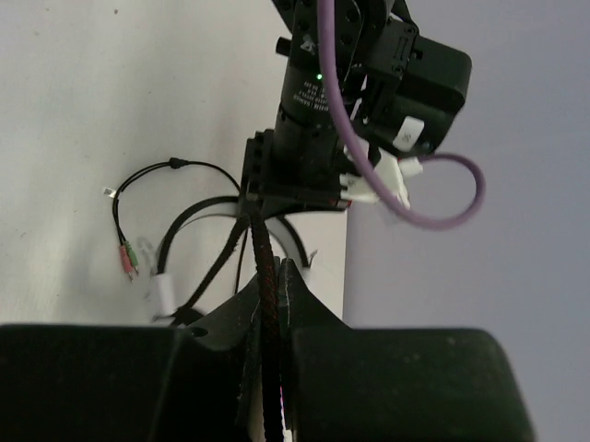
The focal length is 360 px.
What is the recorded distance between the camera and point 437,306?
1.980ft

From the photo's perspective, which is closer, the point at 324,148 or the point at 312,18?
the point at 312,18

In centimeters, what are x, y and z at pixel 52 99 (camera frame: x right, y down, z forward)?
(-27.8, -14.5, 40.8)

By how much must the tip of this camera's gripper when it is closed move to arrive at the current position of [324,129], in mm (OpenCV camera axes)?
(28, -87, 113)

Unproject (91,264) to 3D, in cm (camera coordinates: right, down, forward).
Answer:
(-24.1, 4.5, 42.4)

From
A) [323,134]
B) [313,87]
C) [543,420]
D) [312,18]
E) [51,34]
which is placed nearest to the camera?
[312,18]

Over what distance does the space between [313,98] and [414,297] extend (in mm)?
492

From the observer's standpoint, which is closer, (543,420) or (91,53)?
(91,53)

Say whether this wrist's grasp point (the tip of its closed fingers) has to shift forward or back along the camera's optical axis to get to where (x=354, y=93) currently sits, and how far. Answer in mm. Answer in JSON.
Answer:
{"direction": "forward", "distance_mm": 93}

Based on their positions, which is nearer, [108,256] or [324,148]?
[324,148]

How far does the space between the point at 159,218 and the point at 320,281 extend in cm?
33.0

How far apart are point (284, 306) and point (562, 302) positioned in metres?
0.533

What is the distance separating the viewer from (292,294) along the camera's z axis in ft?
0.337

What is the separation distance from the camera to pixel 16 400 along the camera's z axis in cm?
3.0

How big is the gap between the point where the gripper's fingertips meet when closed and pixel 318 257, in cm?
54.5

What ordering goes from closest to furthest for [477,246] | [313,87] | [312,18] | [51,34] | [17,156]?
[312,18] < [313,87] < [17,156] < [51,34] < [477,246]

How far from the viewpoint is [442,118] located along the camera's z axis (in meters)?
0.229

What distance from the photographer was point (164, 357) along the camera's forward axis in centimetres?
3.3

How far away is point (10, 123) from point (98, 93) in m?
0.102

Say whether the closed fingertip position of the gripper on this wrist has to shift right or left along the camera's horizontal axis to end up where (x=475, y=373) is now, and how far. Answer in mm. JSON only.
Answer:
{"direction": "right", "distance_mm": 23}

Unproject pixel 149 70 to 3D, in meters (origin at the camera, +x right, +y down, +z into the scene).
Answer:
(-0.199, -0.213, 0.489)

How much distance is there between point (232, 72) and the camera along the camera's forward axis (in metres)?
0.584

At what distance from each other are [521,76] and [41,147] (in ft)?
2.209

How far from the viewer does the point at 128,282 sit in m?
0.451

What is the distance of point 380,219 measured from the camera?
28.17 inches

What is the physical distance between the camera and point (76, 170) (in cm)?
42.0

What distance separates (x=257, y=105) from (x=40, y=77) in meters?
0.311
